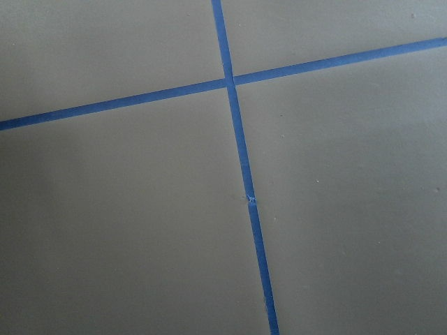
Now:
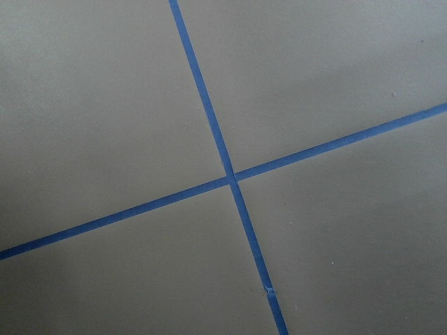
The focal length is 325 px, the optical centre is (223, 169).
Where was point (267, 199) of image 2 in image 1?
[263, 109]
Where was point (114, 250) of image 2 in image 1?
[99, 139]
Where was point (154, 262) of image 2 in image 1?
[139, 156]
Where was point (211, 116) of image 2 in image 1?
[217, 10]
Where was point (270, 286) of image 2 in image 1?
[253, 195]
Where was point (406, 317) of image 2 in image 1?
[378, 241]
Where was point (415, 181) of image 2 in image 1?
[415, 111]
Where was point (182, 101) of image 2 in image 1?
out of view
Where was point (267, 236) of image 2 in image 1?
[257, 146]
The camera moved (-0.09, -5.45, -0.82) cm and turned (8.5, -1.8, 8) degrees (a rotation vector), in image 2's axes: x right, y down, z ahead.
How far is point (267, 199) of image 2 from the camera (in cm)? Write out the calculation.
Match in image 1: (263, 109)
Lens distortion: small
Corrected for the turn = (263, 109) rotated by (-8.5, 1.8, -8) degrees = (267, 152)
Shift in y = 152 - 199 = -47 px
Pixels from centre = 152 - 169 = -17 px
Depth = (focal length * move down - pixels from centre * move ahead) / shift = (325 * (-5.45) - (-17) * (-0.82)) / (-47) = (-1771.25 - 13.94) / (-47) = -1785.19 / (-47) = 38.0 cm
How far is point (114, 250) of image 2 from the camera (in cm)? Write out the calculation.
Match in image 1: (99, 139)
Lens distortion: small
Corrected for the turn = (99, 139) rotated by (-8.5, 1.8, -8) degrees = (111, 204)
Shift in y = 204 - 250 = -46 px
Pixels from centre = 204 - 169 = 35 px
Depth = (focal length * move down - pixels from centre * move ahead) / shift = (325 * (-5.45) - 35 * (-0.82)) / (-46) = (-1771.25 - (-28.7)) / (-46) = -1742.55 / (-46) = 37.9 cm
